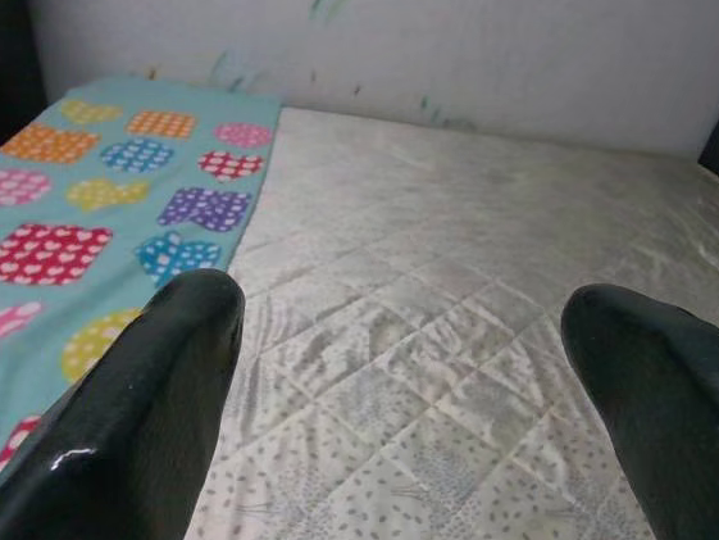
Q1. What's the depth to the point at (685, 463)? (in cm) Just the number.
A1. 6.8

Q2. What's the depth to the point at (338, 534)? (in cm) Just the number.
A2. 47.1

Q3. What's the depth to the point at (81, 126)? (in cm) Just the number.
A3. 106.6

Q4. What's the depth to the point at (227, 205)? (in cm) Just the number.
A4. 91.0

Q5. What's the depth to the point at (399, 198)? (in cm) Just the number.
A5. 104.7

